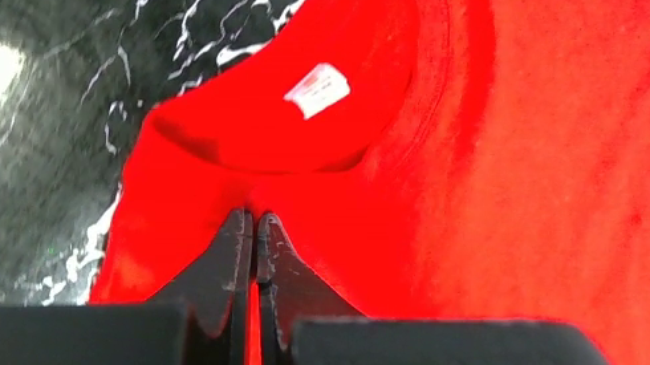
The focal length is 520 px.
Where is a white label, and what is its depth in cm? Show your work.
Location: (324, 85)
Edge pixels: (301, 109), (340, 72)
Size in pixels = √((340 - 301)² + (109 - 72)²) = 54 px
True size ≈ 2.5 cm
Depth = focal length × true size / size in pixels = 520 × 2.5 / 54 = 24.1 cm
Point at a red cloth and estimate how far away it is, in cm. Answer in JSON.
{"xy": [495, 174], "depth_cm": 30.6}
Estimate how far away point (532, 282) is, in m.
0.327
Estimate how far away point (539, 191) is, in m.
0.319
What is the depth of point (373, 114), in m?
0.272
